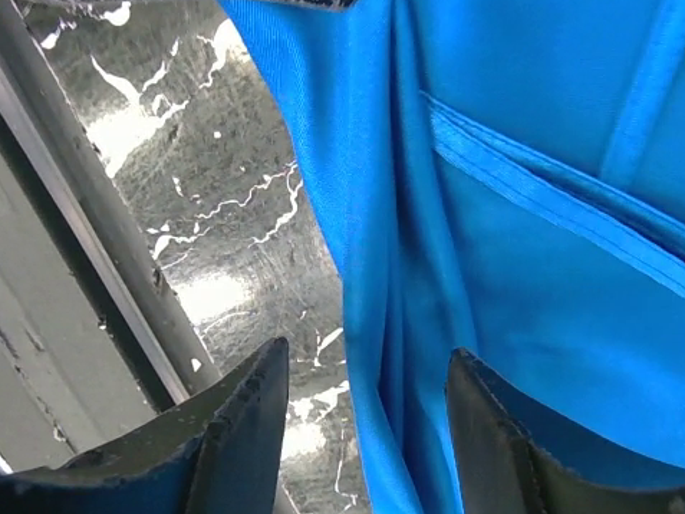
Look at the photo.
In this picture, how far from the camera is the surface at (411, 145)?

6.0 inches

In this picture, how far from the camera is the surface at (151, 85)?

7.7 inches

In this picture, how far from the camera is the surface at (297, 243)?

7.7 inches

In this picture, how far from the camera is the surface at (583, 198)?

5.8 inches

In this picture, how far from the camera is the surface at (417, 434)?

6.9 inches

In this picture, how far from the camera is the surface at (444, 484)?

6.9 inches

